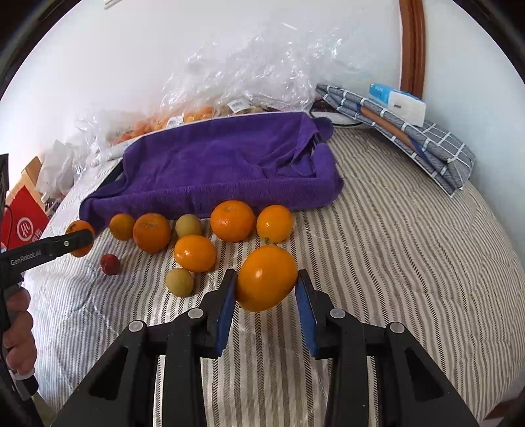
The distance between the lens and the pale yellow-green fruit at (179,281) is 6 inches.
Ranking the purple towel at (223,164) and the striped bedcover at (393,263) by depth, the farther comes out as the purple towel.
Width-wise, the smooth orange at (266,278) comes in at 1 inch.
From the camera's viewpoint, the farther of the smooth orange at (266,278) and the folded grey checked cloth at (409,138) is the folded grey checked cloth.
